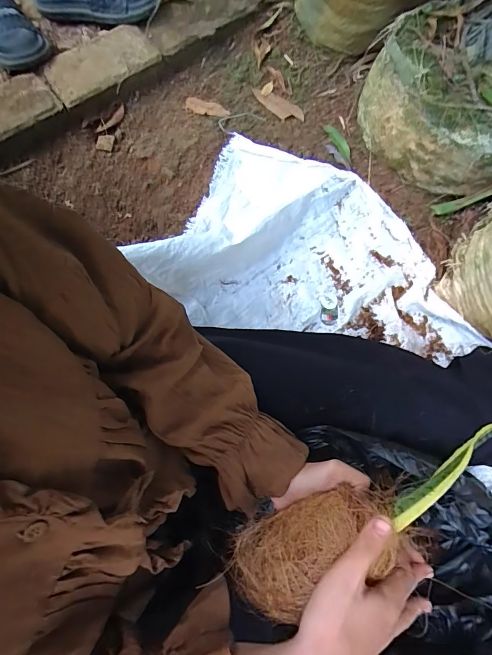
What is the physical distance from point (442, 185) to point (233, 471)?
1.870 ft

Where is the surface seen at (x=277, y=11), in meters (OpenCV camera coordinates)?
(0.062, -0.638, 0.783)

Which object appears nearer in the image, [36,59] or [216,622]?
[216,622]

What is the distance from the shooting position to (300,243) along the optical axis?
673mm

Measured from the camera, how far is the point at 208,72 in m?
0.76

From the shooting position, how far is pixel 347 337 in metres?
0.62

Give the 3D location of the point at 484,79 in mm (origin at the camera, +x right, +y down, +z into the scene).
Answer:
(353, -368, 585)

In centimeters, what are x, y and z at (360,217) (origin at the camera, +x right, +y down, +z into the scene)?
(20.2, -19.3, 68.1)

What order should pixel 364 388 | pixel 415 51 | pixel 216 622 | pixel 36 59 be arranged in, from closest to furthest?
pixel 216 622, pixel 364 388, pixel 415 51, pixel 36 59

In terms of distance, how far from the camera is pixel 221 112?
2.409 ft

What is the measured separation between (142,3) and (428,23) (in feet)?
1.60

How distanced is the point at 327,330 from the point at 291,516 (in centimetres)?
35.1

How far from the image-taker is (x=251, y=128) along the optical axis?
735mm

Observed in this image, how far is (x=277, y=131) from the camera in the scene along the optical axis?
29.24 inches

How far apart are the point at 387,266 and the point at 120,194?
0.50m

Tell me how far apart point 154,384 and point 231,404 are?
8.3cm

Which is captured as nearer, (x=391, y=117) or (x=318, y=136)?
(x=391, y=117)

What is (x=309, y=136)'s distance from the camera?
732 mm

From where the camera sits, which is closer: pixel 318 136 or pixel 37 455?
pixel 37 455

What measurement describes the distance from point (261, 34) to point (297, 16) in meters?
0.08

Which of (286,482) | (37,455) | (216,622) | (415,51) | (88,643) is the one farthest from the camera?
(415,51)

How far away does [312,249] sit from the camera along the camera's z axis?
0.67 metres

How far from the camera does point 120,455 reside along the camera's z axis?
28.2 centimetres
